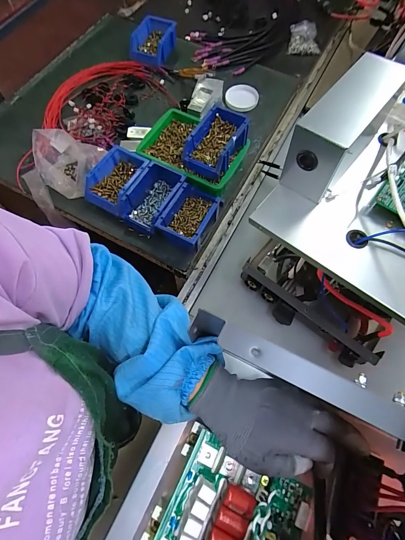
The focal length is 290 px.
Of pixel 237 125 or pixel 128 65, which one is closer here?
pixel 237 125

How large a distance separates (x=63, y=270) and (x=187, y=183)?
1.609 feet

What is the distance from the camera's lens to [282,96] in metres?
0.933

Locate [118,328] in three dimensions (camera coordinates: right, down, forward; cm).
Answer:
(-8.6, 6.0, 29.8)

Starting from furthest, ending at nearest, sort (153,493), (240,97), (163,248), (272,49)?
(272,49) → (240,97) → (163,248) → (153,493)

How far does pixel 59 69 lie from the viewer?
972 millimetres

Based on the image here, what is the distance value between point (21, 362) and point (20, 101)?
3.293 ft

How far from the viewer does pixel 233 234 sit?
0.753 metres

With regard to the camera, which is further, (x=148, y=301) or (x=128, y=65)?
(x=128, y=65)

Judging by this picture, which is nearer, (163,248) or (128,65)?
(163,248)

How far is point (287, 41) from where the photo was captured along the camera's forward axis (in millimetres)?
1015

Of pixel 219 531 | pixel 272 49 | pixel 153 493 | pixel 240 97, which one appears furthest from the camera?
pixel 272 49

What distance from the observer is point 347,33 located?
1041 mm

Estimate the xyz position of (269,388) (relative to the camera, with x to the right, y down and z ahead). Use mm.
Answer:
(67, 118, 290)

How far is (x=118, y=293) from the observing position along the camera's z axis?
11.90 inches

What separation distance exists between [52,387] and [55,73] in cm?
113.3

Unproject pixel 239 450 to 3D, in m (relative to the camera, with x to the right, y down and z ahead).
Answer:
(0.033, 0.164, 0.263)

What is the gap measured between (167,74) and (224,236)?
61.0cm

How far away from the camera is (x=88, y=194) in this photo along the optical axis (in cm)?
72.6

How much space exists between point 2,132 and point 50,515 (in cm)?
95.7

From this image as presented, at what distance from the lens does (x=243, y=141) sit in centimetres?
71.3

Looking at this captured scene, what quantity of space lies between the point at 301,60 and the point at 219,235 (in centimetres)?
76.1

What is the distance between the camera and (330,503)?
0.292 metres
